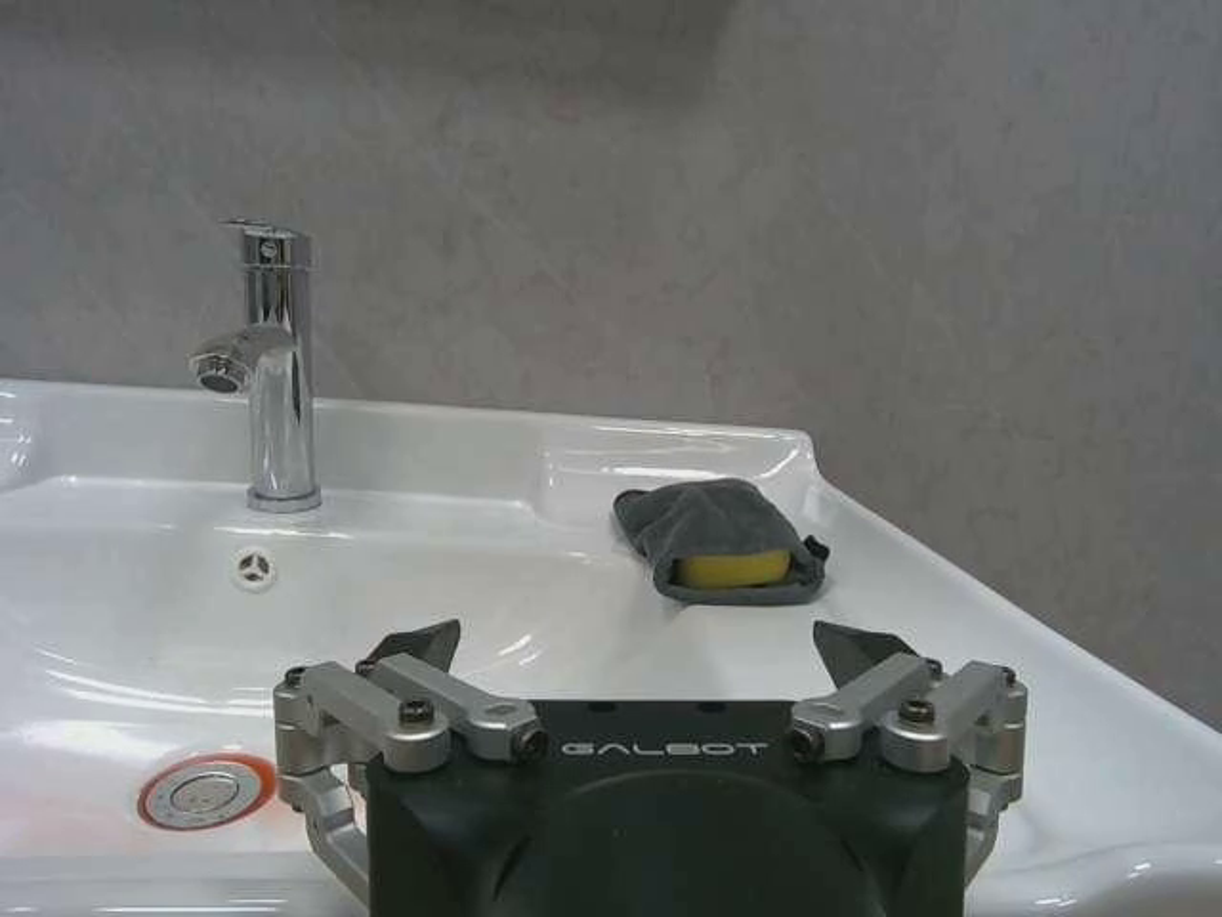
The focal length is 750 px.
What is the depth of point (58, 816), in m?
0.40
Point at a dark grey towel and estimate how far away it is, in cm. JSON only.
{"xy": [673, 524], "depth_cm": 46.3}
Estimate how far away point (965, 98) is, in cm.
59.1
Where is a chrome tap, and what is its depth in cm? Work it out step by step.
Location: (277, 339)
Opposite edges: (246, 222), (258, 508)
Apparent size = √((258 − 246)² + (508 − 222)²) = 286 px
Physical size ≈ 19.5 cm
Distance from the camera = focal length × physical size ÷ apparent size = 750 × 19.5 ÷ 286 = 51.1 cm
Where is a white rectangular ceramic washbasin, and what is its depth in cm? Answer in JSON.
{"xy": [159, 602], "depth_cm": 48.3}
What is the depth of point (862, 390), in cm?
63.8
